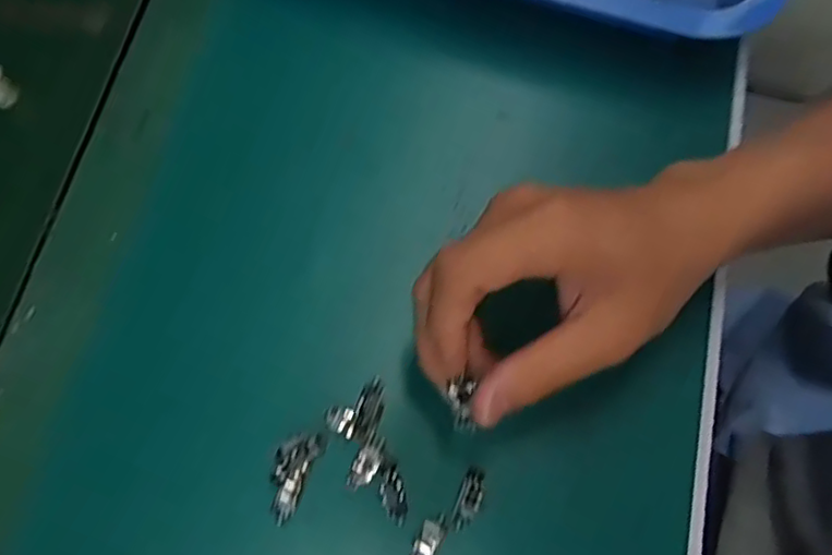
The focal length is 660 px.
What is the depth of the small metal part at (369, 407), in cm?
31.8
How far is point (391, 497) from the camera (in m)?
0.305
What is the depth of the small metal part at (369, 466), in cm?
31.3
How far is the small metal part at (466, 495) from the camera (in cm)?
30.5
